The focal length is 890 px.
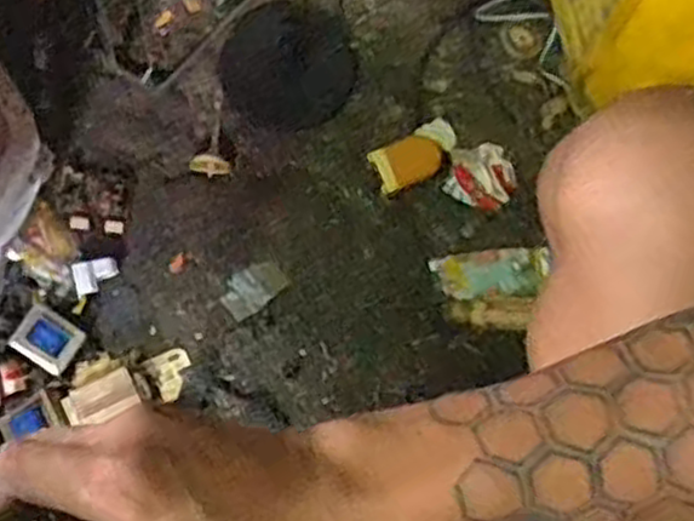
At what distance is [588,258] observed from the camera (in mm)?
371

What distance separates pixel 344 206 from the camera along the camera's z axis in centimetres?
76.9

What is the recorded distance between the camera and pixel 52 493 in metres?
0.266

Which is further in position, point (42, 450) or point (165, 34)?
point (165, 34)

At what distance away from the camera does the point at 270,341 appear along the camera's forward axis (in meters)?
0.737

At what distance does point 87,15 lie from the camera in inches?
30.44

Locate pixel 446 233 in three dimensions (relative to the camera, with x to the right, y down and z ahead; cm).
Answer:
(8.0, -2.3, 77.0)

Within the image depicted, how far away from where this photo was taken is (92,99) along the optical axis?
2.549 ft

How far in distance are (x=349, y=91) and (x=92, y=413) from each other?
0.358m

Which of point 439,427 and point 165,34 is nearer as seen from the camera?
point 439,427

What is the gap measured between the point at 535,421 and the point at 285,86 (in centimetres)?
54.1

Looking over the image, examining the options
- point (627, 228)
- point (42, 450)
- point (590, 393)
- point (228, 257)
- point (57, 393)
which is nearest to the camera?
point (42, 450)

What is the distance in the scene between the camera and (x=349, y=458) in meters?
0.303

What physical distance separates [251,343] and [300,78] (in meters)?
0.241

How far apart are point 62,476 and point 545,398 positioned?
0.523 ft

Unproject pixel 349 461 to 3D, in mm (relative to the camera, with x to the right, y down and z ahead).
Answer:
(0, 67, 302)

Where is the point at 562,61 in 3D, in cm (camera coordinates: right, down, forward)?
(18.3, -17.3, 81.5)

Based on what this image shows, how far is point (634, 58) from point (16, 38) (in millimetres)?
508

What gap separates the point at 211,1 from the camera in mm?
801

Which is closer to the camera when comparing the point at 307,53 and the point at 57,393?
the point at 57,393

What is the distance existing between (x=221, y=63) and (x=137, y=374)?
29.1 centimetres

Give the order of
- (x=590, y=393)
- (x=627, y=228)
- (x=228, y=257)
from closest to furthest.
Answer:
(x=590, y=393) → (x=627, y=228) → (x=228, y=257)

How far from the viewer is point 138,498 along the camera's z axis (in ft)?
0.852
